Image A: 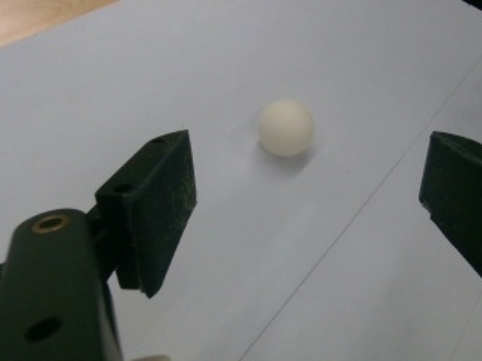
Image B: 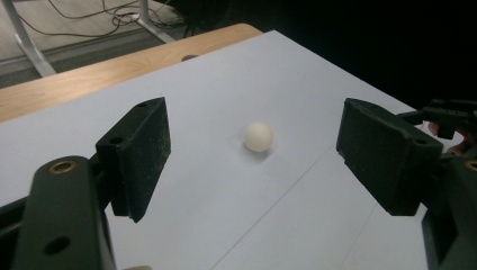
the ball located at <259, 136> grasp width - 1.5 in
